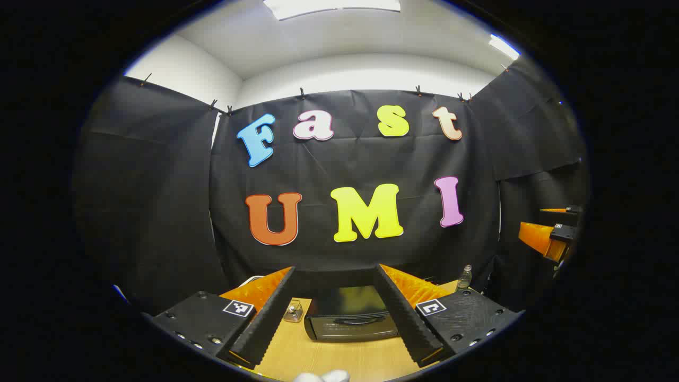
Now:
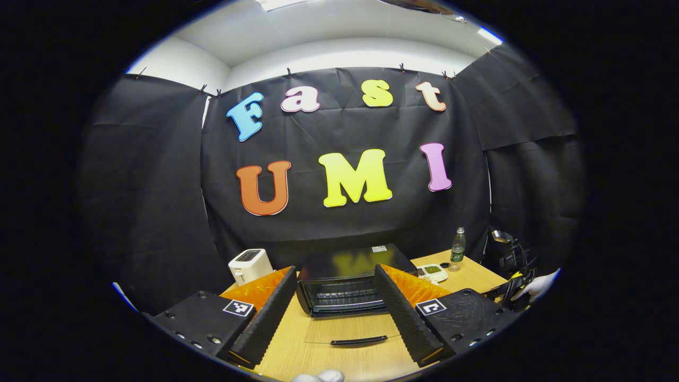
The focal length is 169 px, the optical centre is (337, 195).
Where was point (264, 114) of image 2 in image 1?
[276, 140]
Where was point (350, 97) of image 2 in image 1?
[365, 125]
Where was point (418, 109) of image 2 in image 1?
[434, 139]
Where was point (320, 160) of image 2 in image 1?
[332, 194]
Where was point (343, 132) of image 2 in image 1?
[356, 164]
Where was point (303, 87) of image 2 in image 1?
[316, 111]
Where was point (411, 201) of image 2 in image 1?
[421, 236]
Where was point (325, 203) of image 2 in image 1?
[336, 238]
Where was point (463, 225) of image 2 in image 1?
[470, 261]
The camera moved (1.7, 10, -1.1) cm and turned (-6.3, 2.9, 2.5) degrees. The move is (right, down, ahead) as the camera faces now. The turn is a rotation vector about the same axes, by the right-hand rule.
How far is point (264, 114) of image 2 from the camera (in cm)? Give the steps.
Match in image 1: (276, 140)
Lens distortion: too large to triangulate
Depth by eye: about 79.8 cm
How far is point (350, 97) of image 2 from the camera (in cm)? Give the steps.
Match in image 1: (365, 125)
Lens distortion: too large to triangulate
Depth by eye: about 81.2 cm
